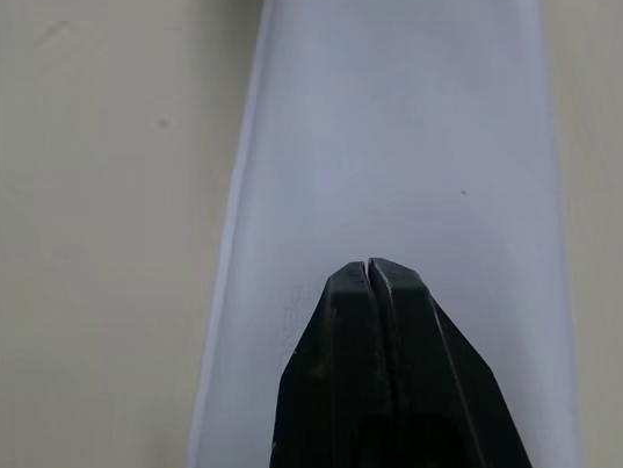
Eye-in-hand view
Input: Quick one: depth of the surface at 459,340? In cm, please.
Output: 6.8 cm
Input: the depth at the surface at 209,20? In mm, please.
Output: 158 mm
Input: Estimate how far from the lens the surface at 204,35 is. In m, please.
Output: 0.156 m
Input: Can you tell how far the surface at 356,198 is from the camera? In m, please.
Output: 0.113 m
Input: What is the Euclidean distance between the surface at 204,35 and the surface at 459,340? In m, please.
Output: 0.135 m
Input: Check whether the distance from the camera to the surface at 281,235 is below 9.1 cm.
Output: no
